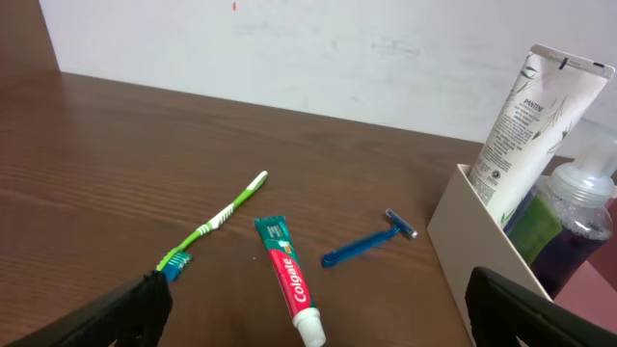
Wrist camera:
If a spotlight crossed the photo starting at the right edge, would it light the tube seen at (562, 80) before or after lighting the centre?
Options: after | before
before
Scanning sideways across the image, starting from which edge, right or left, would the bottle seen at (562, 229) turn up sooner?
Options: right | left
right
